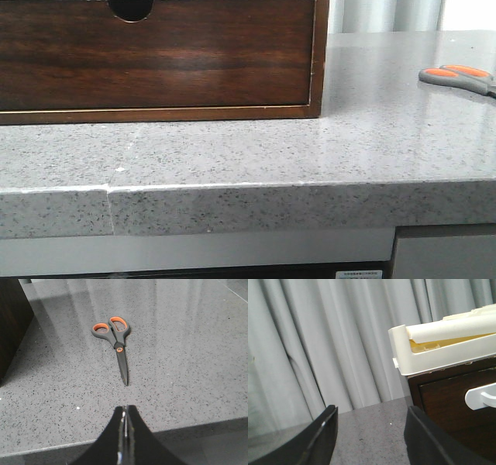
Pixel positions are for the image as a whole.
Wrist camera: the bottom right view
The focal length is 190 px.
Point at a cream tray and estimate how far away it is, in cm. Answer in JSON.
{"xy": [434, 349], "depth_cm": 27.4}
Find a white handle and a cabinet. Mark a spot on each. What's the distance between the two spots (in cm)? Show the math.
White handle: at (480, 395), depth ~ 25.9 cm
Cabinet: at (449, 403), depth ~ 27.0 cm
Gap in the image plane ~ 3.9 cm
Depth gap = 27.0 - 25.9 = 1.1 cm
Total distance = sqrt(gap in the image plane**2 + depth gap**2) = sqrt(3.9**2 + 1.1**2) = 4.1 cm
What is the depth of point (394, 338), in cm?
28.6
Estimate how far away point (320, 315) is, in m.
0.788
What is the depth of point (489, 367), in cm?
26.1
